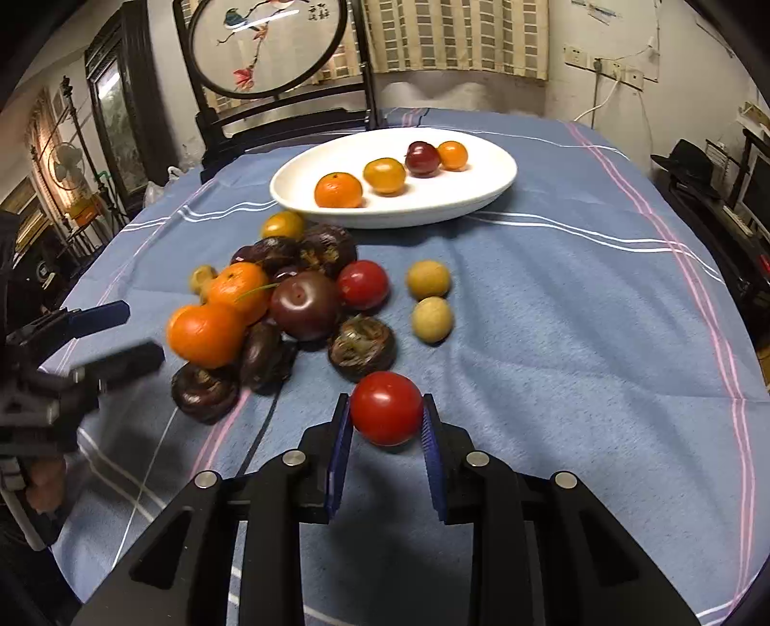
- Judging by the image, how wide do you think the red cherry tomato is? A rough figure will do. Reply in plain English.
- To fit around the red cherry tomato, the fingers should spread 1 inch.
- What's the distance between the dark wooden chair at (297,125) and the blue striped cloth at (577,313)? A rough figure will do. Reply in plain English.
- A string stretched from the dark wooden chair to the blue striped cloth would measure 21 inches.
